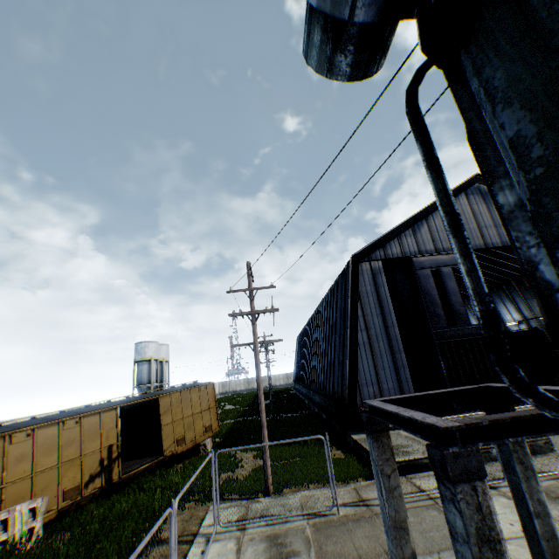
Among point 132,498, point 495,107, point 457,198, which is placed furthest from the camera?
point 457,198

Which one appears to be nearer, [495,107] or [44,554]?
[495,107]

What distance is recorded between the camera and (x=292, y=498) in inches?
393

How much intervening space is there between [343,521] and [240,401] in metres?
47.3

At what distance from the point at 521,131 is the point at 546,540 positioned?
233 inches

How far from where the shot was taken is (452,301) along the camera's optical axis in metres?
19.3

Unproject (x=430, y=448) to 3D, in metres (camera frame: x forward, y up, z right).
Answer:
(2.71, -1.64, 1.46)

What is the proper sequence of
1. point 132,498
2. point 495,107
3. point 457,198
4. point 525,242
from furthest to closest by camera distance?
point 457,198 → point 132,498 → point 495,107 → point 525,242

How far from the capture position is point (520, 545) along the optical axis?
6.25m

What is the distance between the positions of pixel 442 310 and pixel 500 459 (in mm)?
16286

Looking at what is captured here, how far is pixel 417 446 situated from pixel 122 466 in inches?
571

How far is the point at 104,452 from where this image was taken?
12.7m

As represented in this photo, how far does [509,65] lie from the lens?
57.0 inches

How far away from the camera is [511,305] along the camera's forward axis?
113ft

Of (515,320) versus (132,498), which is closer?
(132,498)

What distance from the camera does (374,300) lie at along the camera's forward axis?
19.4 metres

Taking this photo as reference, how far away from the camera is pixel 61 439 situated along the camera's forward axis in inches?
448

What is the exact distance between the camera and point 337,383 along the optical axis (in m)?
20.2

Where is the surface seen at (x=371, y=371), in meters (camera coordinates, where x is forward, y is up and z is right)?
(17.89, -5.90, 5.90)

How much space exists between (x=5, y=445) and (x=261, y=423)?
9103 millimetres

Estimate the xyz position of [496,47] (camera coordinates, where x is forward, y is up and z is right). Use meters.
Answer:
(1.51, 1.25, 1.17)

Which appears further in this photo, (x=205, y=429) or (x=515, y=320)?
(x=515, y=320)

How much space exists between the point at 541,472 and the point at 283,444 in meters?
12.4
